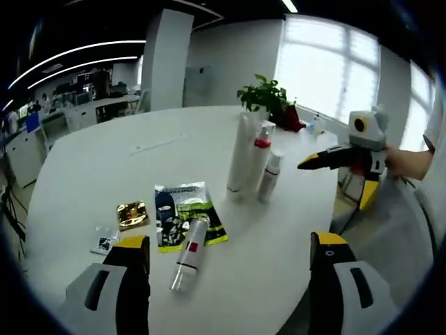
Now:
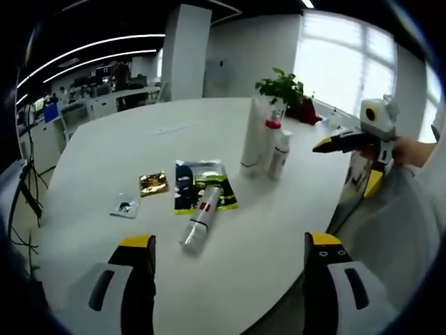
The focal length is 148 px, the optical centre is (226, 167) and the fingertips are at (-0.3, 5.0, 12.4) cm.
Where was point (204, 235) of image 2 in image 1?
[194, 277]
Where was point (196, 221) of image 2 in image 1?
[183, 264]
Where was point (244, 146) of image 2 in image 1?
[232, 168]
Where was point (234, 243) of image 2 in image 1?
[227, 282]
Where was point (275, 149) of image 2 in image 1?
[265, 170]
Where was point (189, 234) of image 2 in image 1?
[177, 279]
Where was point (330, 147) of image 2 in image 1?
[317, 163]
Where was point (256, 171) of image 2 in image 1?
[244, 194]
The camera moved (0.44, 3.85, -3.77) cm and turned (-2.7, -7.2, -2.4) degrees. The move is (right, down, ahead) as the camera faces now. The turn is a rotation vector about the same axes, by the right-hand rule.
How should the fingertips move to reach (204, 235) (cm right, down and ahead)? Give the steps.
Same point in image 1: (194, 277)
Lens distortion: too large to triangulate
Estimated depth ≈ 21.0 cm
Right of the camera ≈ -3.4 cm
Down from the camera ≈ 10.5 cm
From the fingertips = (right, down, depth) - fingertips = (-3.4, 10.5, 21.0) - (-0.3, 5.0, 12.4) = (-3.1, 5.5, 8.6) cm
Between the fingers? no
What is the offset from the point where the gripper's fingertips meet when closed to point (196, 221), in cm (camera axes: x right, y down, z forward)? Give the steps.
Same point in image 1: (183, 264)
Lens distortion: too large to triangulate
Estimated depth ≈ 20.6 cm
Right of the camera ≈ -4.5 cm
Down from the camera ≈ 8.0 cm
From the fingertips = (right, down, depth) - fingertips = (-4.5, 8.0, 20.6) - (-0.3, 5.0, 12.4) = (-4.2, 3.0, 8.2) cm
Between the fingers? no
